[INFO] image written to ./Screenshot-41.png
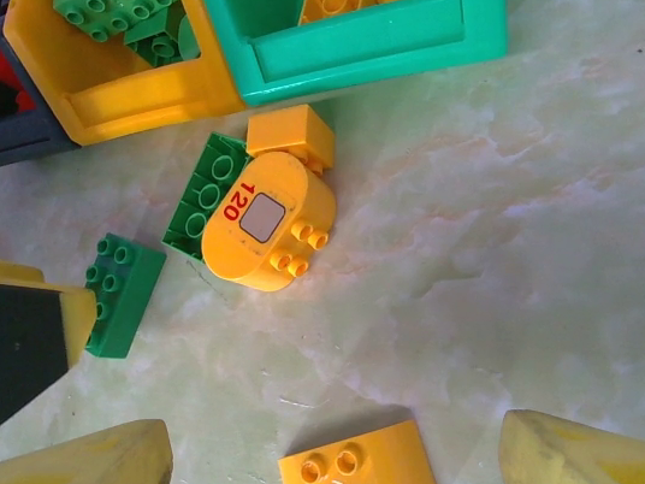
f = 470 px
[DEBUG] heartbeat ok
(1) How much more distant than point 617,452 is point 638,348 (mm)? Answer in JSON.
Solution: {"answer_mm": 93}
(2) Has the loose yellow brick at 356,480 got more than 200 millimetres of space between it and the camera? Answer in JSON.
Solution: {"answer": false}
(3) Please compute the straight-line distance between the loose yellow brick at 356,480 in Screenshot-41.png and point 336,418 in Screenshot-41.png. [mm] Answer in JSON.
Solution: {"answer_mm": 33}
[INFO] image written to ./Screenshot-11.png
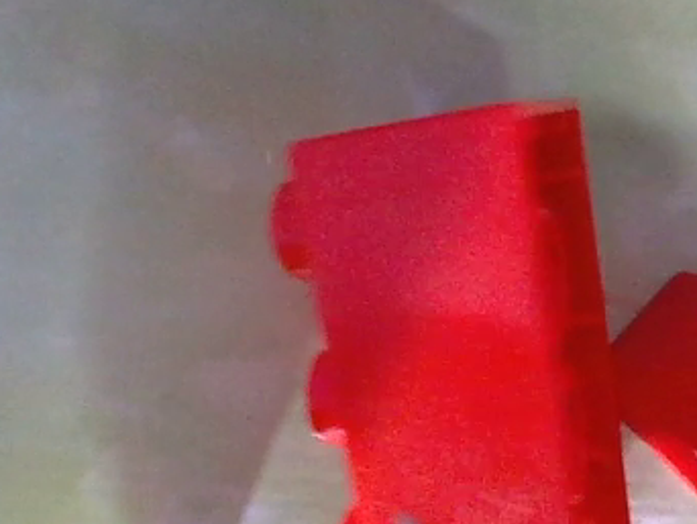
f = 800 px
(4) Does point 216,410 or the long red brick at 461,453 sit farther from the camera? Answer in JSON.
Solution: {"answer": "point 216,410"}
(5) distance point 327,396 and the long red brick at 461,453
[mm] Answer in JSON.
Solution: {"answer_mm": 13}
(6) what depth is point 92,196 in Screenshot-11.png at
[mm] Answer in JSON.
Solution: {"answer_mm": 89}
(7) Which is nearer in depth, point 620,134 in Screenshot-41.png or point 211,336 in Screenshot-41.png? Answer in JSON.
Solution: {"answer": "point 620,134 in Screenshot-41.png"}
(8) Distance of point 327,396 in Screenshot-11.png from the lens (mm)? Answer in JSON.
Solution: {"answer_mm": 74}
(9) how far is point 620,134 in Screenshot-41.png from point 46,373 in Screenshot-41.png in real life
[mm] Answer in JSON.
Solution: {"answer_mm": 251}
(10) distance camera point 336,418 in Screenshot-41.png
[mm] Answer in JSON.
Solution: {"answer_mm": 203}
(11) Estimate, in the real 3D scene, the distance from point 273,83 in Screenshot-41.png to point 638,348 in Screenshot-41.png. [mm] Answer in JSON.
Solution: {"answer_mm": 182}
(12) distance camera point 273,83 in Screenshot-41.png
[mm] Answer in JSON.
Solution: {"answer_mm": 217}
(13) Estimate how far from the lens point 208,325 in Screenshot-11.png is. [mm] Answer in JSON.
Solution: {"answer_mm": 92}
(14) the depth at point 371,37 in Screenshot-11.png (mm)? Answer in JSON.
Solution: {"answer_mm": 91}
